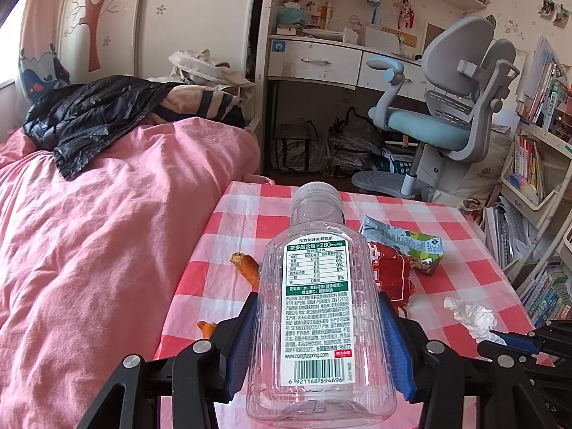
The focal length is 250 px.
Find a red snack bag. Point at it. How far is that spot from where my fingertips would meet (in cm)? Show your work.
Where the fingertips would meet: pixel (315, 300), depth ≈ 13.1 cm
Red snack bag: pixel (391, 268), depth ≈ 29.3 cm
Forward = object depth - fingertip depth = 29.3 - 13.1 = 16.2 cm
Right of the fingertips ≈ 9.1 cm
Down from the fingertips ≈ 0.6 cm
Straight-line distance = √(forward² + right² + down²) = √(16.2² + 9.1² + 0.6²) = 18.6 cm
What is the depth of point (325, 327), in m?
0.09
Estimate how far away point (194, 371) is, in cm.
6.3
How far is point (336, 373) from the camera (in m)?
0.08
